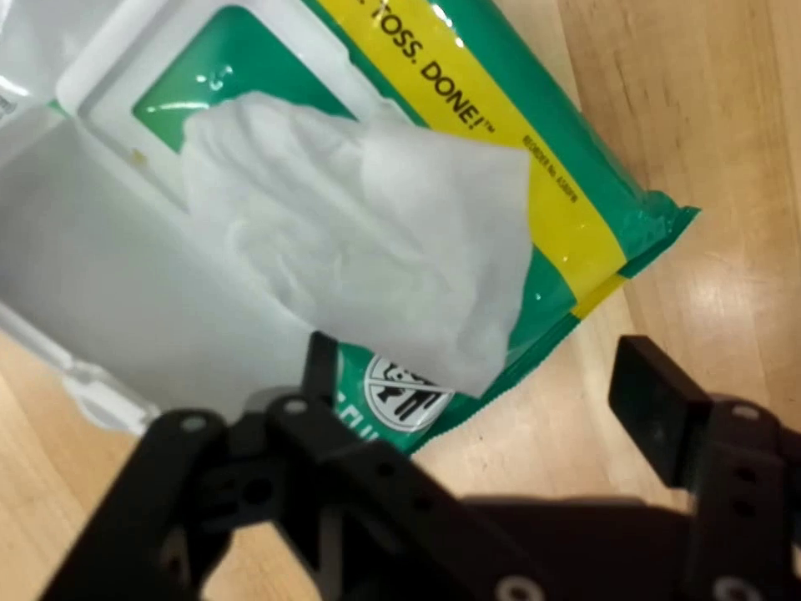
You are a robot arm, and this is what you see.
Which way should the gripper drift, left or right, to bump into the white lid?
left
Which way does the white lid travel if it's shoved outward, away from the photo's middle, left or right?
left
